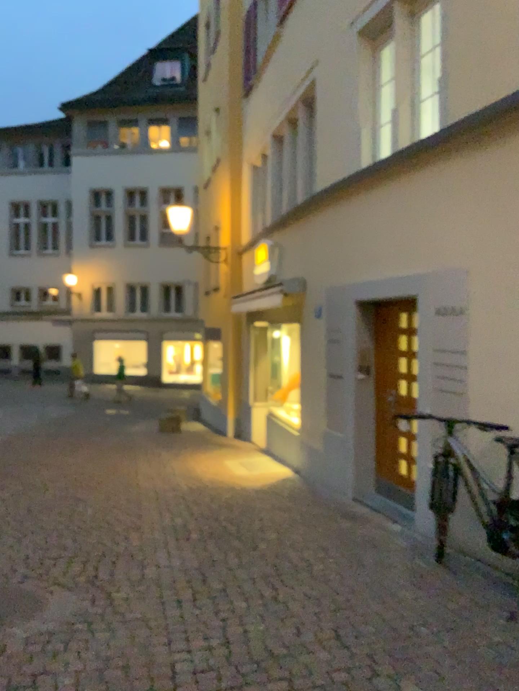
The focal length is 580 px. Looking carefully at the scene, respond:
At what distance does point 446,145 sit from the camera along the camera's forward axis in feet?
15.1

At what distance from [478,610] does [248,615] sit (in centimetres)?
132

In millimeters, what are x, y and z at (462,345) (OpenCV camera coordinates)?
(1559, 58, 4441)

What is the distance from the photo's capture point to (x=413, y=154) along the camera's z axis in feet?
16.3

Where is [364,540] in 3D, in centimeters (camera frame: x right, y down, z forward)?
(86, 162, 466)

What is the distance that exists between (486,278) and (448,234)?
56cm

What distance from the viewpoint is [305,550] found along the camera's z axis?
4.42 meters

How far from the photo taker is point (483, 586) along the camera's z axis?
12.0 ft

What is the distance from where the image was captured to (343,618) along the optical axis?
3.26 meters

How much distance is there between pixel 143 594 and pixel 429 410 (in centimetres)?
261

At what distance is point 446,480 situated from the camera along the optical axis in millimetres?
4090

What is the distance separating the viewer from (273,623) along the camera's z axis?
3.21m

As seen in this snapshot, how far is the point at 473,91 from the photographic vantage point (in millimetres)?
4266

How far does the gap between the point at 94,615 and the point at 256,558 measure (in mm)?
1344

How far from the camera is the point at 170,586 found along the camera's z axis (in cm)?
376

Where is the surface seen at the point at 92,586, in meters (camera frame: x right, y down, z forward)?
(-1.06, 1.58, 3.70)
